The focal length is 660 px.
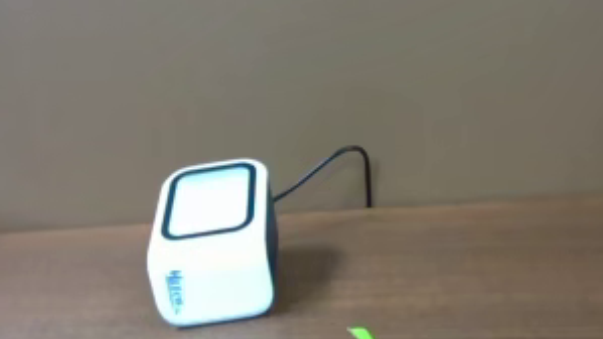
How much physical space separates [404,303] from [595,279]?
14.1 cm

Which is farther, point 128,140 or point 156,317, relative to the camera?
point 128,140

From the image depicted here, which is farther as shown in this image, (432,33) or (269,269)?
(432,33)

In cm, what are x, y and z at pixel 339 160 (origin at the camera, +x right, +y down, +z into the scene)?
(3.9, -0.8, 63.9)

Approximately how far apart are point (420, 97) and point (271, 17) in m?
0.15

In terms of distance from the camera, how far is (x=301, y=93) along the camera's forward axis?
62.1cm

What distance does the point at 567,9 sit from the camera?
1.735 feet

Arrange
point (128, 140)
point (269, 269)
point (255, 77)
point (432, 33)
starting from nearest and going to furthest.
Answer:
1. point (269, 269)
2. point (432, 33)
3. point (255, 77)
4. point (128, 140)

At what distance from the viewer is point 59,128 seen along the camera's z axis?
70.7cm

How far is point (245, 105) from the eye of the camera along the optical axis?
25.24 inches

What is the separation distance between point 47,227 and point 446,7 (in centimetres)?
49.6

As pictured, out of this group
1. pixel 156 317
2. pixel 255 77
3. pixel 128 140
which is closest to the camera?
pixel 156 317

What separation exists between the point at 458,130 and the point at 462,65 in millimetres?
60

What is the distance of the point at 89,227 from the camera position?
0.75m

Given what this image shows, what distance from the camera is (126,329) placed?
0.52m

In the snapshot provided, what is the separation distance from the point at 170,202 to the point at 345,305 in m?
0.16

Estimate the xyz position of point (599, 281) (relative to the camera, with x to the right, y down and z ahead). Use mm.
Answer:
(217, 80, 446)

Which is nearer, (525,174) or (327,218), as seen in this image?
(525,174)

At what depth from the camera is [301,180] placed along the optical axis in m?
0.66

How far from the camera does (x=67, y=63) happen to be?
0.67 metres

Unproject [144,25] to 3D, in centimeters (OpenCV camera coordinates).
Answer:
(-14.1, -13.1, 63.7)

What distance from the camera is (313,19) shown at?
59.1cm

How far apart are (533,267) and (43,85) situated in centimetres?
50.1
